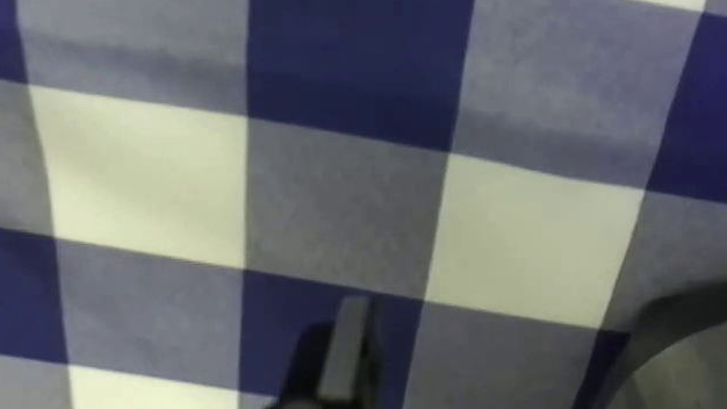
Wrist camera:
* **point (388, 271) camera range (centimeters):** 20.7
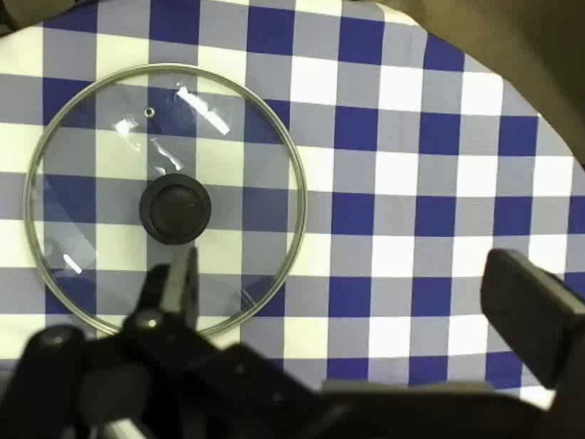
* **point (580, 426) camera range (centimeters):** 8.4
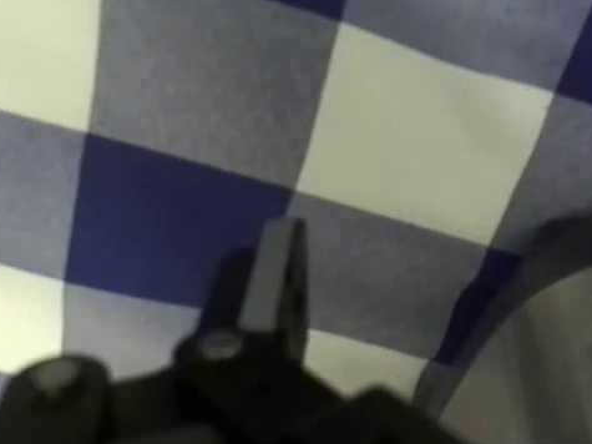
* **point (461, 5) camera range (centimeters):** 16.5
